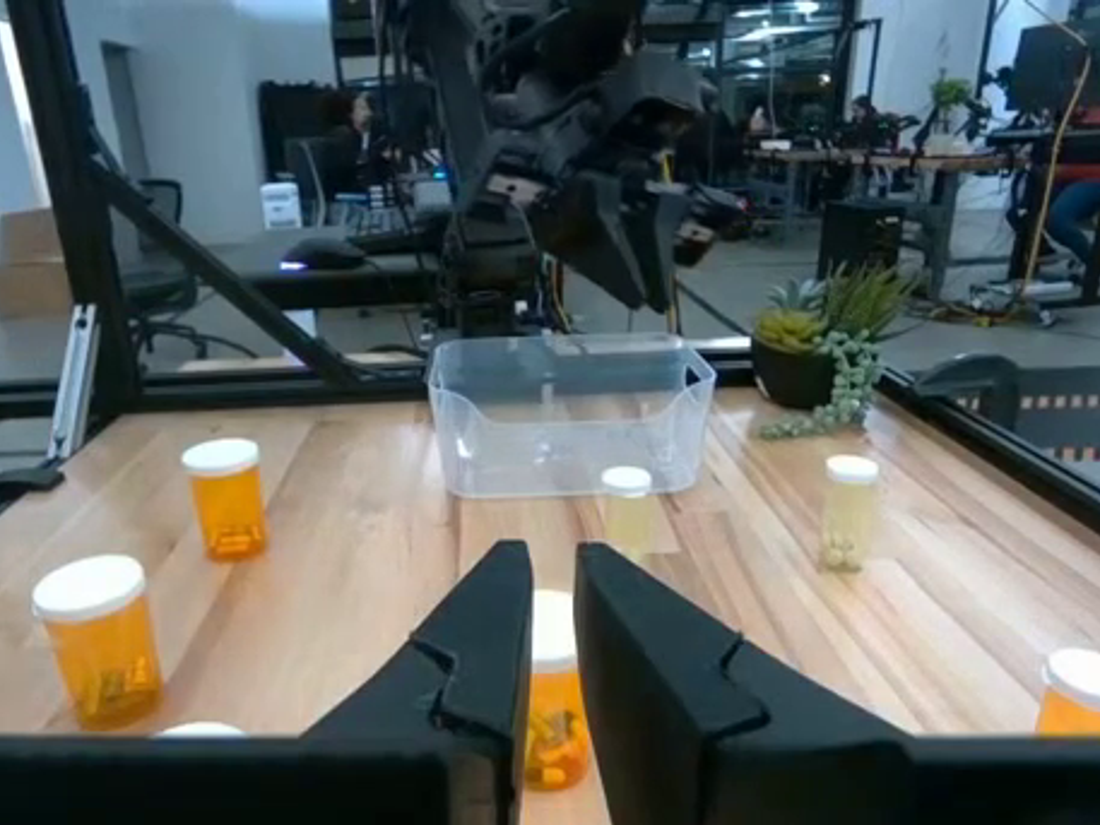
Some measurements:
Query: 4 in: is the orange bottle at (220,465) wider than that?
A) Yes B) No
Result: B) No
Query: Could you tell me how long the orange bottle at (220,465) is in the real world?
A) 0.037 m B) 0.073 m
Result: B) 0.073 m
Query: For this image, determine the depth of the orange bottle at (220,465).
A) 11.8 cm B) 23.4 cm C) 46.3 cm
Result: C) 46.3 cm
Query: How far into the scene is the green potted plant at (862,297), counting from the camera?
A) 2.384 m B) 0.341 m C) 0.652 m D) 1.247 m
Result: C) 0.652 m
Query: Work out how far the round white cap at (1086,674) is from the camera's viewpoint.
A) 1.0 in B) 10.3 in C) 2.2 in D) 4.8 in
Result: B) 10.3 in
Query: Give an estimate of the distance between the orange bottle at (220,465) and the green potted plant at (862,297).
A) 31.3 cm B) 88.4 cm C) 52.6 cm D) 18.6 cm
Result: C) 52.6 cm
